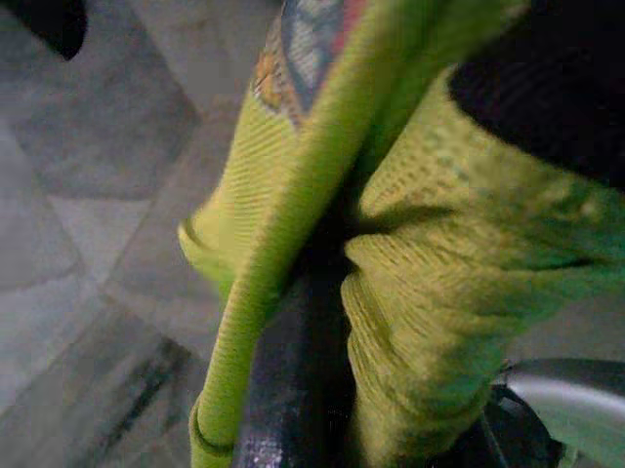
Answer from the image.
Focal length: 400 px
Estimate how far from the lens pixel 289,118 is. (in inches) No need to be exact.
Approx. 3 inches
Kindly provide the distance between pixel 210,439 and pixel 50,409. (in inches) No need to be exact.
Approx. 26 inches
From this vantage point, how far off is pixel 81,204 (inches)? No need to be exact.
Approx. 27 inches
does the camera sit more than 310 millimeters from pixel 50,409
Yes
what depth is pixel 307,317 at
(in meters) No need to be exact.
Approx. 0.06 meters
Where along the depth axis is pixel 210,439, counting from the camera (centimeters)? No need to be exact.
Approx. 10 centimeters
